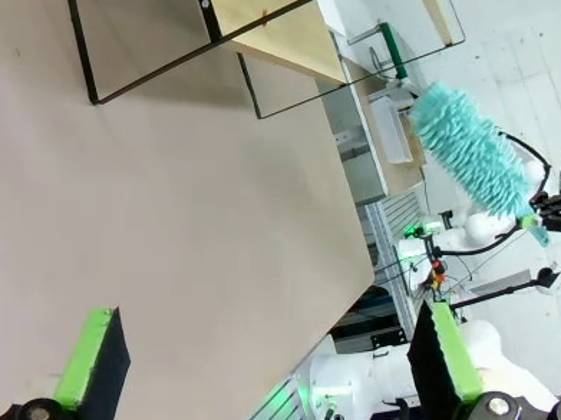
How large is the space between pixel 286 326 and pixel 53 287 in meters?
0.44

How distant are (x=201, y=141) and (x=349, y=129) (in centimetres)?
258.7

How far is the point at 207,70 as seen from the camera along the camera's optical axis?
78.6cm

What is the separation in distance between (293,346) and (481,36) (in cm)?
360.7

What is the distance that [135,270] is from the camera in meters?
0.51

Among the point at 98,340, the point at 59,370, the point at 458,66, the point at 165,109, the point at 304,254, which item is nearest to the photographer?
the point at 98,340

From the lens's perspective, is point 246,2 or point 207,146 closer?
point 246,2

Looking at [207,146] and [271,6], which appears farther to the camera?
[207,146]

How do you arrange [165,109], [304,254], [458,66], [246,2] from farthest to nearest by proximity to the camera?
[458,66]
[304,254]
[165,109]
[246,2]

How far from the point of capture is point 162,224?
1.880ft

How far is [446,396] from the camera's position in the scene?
4.33 inches

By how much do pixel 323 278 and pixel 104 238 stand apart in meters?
0.57

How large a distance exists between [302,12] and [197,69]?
184mm

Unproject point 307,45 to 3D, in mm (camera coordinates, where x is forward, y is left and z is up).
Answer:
(675, -39, 223)

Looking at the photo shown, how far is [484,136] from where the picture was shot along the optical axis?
2.360 feet

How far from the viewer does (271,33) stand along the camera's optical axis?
1.811ft

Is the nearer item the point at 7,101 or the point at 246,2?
the point at 7,101

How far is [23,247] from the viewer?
15.27 inches

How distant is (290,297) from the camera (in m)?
0.82

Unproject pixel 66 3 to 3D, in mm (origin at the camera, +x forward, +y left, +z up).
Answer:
(517, 240, 232)

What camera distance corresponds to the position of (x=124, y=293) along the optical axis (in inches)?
19.00

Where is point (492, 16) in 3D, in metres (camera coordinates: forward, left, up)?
(3.591, -1.662, 1.472)

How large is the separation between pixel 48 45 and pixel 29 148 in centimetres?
12.6
